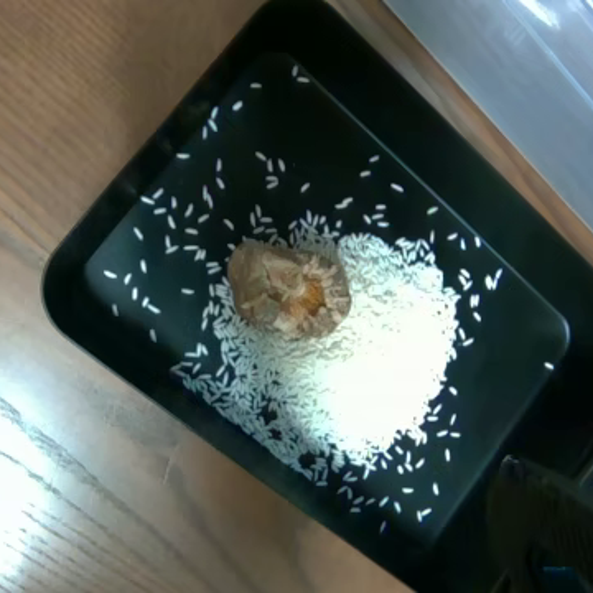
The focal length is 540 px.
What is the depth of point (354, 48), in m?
0.249
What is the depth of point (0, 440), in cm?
25.3
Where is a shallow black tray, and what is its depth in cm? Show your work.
Pixel: (336, 117)
Edges: (156, 137), (562, 470)
Apparent size = sqrt((562 - 156)^2 + (470 - 137)^2) = 525 px
Real size: about 28.0 cm
Depth = focal length * real size / apparent size = 540 * 28.0 / 525 = 28.8 cm
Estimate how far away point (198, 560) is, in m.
0.277
